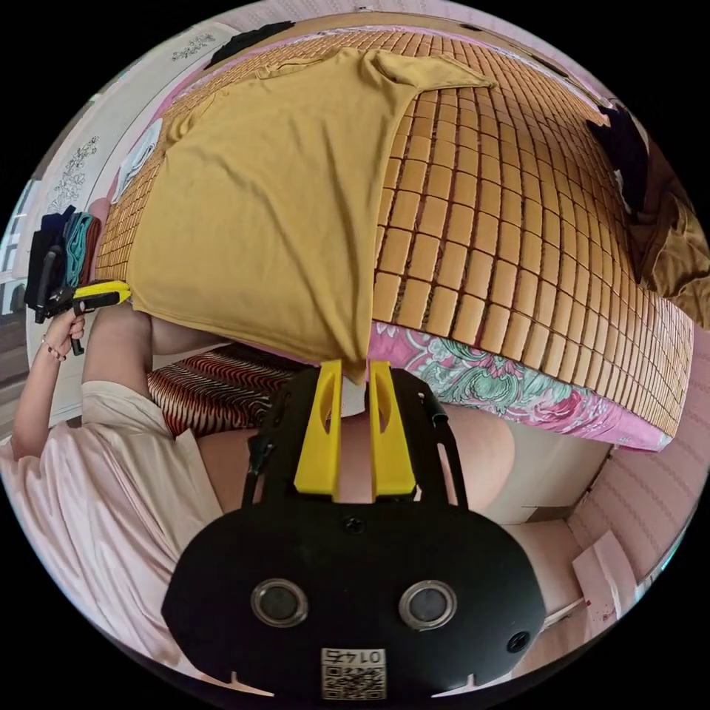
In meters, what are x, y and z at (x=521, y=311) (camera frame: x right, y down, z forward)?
(0.145, -0.045, 0.146)

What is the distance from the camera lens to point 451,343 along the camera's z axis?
0.17 m

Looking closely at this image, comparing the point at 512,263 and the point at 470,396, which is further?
the point at 470,396

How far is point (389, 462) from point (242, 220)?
256 millimetres

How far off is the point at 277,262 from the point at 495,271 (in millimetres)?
201

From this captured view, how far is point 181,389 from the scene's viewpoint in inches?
10.89

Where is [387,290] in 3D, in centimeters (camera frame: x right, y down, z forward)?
(2.5, -6.0, 16.5)

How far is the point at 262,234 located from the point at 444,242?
0.572 ft

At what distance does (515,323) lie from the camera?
0.15 metres

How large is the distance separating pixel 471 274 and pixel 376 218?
0.09m

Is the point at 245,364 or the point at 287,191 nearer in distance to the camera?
the point at 287,191

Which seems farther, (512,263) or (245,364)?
(245,364)

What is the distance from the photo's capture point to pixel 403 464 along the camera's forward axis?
0.06m

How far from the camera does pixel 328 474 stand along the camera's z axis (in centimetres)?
6.1

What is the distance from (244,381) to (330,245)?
0.28 m

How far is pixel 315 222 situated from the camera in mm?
167

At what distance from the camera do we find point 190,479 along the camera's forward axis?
15.5 centimetres

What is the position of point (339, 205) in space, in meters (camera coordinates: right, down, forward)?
(-0.016, -0.144, 0.159)

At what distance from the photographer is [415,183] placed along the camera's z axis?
0.467 ft

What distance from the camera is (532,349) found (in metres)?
0.15

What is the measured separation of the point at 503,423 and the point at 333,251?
25.0 cm
